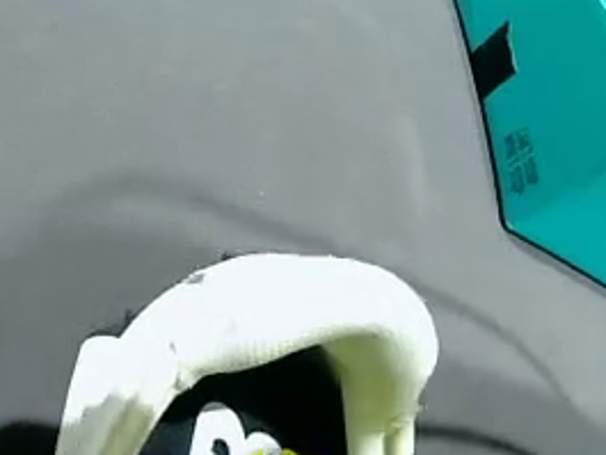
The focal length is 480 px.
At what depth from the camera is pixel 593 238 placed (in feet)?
1.001

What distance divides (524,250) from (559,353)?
76mm

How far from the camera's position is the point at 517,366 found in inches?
10.54

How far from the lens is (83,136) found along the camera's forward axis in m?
0.200

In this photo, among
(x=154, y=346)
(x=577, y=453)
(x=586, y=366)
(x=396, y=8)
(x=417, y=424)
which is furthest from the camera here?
(x=396, y=8)

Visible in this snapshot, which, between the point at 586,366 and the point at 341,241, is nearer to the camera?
the point at 341,241

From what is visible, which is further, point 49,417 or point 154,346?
point 49,417

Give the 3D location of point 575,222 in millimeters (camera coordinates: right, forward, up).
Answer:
(185, 293, 7)

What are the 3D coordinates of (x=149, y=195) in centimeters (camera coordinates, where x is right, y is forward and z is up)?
(-6.6, 20.3, 1.5)

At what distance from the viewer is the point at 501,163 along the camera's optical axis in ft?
1.091

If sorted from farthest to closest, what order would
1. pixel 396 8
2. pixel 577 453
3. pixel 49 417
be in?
pixel 396 8 → pixel 577 453 → pixel 49 417

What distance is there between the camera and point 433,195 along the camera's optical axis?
0.292m

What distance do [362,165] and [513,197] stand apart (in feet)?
0.392

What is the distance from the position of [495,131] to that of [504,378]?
7.33 inches

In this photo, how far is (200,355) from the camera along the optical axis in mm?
90

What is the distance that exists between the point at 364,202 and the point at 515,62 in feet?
0.648

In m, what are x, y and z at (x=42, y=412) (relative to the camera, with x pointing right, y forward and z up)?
(-0.092, 0.145, -0.064)

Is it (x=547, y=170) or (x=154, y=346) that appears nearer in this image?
(x=154, y=346)

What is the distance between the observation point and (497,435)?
23.8cm

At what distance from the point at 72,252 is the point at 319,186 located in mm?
127

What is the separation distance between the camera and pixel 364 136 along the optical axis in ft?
0.933

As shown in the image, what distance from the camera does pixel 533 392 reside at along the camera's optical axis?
26.6 cm

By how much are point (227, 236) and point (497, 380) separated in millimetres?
173
